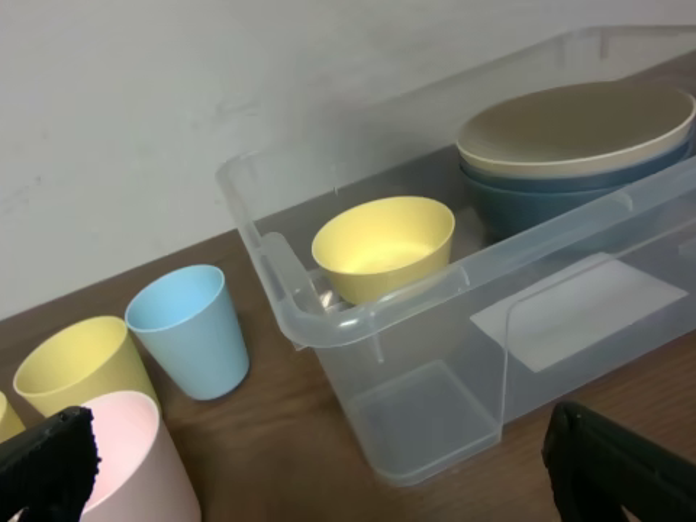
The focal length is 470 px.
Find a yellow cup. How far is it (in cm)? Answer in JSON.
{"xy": [83, 355], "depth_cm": 34.8}
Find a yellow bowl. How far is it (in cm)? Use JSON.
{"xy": [380, 247], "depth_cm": 44.4}
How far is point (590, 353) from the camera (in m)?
0.260
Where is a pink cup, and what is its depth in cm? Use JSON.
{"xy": [141, 492], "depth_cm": 21.7}
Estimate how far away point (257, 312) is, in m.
0.447
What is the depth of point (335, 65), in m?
0.567
